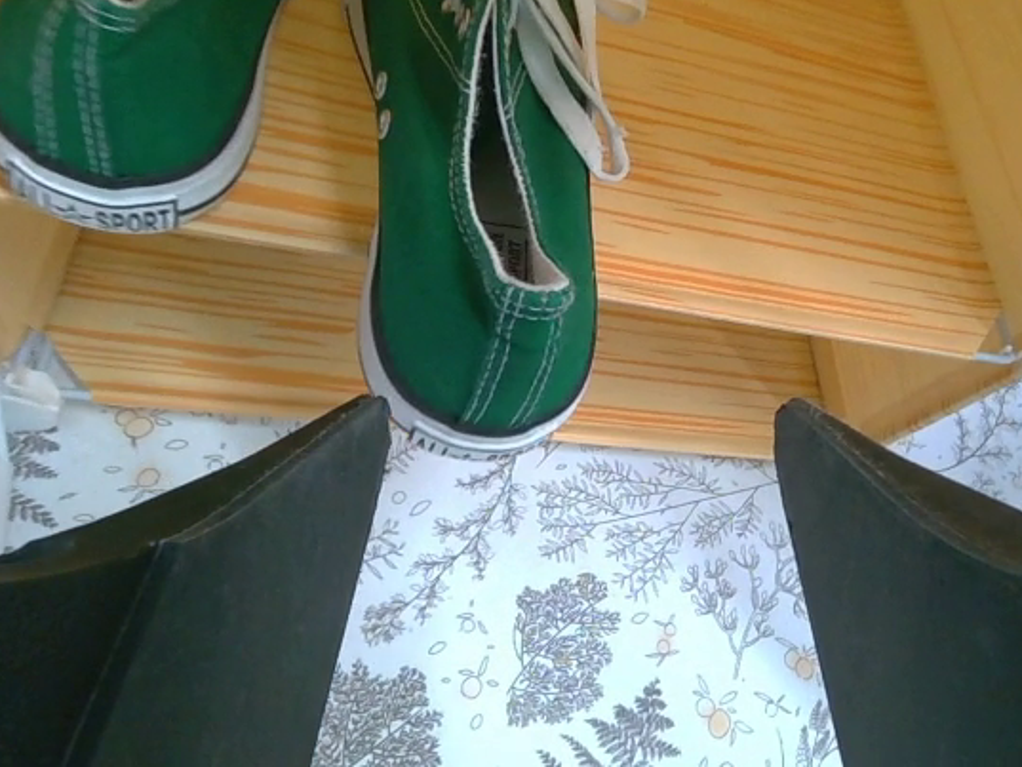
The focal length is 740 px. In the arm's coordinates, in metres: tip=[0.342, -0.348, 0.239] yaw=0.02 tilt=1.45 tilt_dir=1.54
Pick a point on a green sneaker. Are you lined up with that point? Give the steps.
Green sneaker: pixel (474, 0)
Spot straight below the gripper: (401, 615)
Offset right in the image ≈ -0.032 m, ignoring height (the point only appears right of the landing spot because of the viewpoint)
Offset up in the image ≈ 0.125 m
Image right, in the arm's axes = (cos(yaw), sin(yaw)) = (cos(0.02), sin(0.02)) = (1.000, 0.020)
Image up, in the arm's axes = (-sin(yaw), cos(yaw)) = (-0.020, 1.000)
Move = offset right × image right + offset up × image up = -0.032 × (1.000, 0.020) + 0.125 × (-0.020, 1.000) = (-0.035, 0.124) m
Goal = tip + move = (0.342, -0.348) + (-0.035, 0.124) = (0.307, -0.224) m
Length of the move = √((-0.035)² + 0.124²) = 0.129 m
Lined up (within 0.02 m)? 0.129 ≥ 0.02, so no
